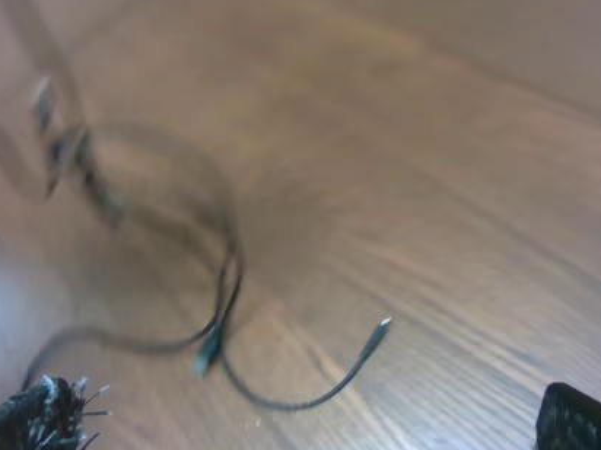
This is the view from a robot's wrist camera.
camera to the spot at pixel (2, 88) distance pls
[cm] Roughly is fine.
81 cm.
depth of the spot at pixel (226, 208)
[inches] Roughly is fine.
22 in.
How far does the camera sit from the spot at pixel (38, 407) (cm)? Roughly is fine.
8 cm.
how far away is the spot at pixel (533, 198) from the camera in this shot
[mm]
460 mm.
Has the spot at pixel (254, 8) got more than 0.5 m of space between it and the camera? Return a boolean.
True
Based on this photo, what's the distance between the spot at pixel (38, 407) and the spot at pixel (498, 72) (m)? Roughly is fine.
0.59 m.
